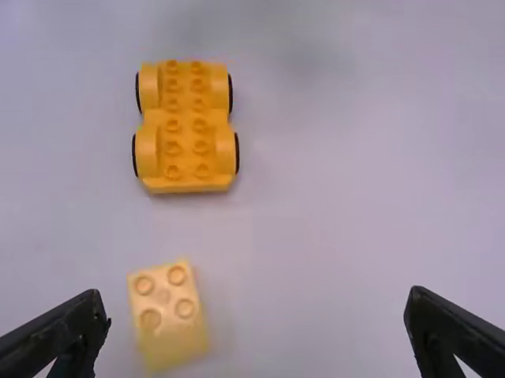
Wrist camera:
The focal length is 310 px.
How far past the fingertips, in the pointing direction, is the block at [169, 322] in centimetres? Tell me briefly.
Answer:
Around 3.4 centimetres forward.
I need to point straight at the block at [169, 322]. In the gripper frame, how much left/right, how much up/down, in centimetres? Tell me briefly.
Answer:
Shift 4.1 centimetres left and 4.6 centimetres down.
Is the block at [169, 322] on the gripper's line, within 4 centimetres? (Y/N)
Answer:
N
